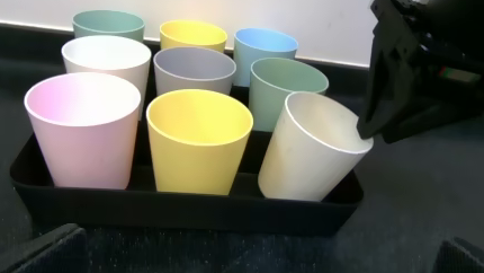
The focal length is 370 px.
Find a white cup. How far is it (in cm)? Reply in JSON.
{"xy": [319, 148], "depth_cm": 24.9}
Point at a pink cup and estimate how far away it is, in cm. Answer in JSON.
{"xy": [81, 105], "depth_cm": 28.3}
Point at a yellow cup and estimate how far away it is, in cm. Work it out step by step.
Location: (198, 119)
Edge pixels: (195, 192), (201, 89)
Span in the image = sqrt((201 - 195)^2 + (192 - 89)^2) = 103 px
True span: about 7.9 cm
Distance from the camera = focal length * true span / span in the image = 370 * 7.9 / 103 = 28.4 cm
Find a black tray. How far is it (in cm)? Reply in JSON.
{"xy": [139, 207], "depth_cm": 26.4}
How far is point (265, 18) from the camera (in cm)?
45.6
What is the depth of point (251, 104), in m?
0.353
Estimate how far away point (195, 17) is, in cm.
44.7
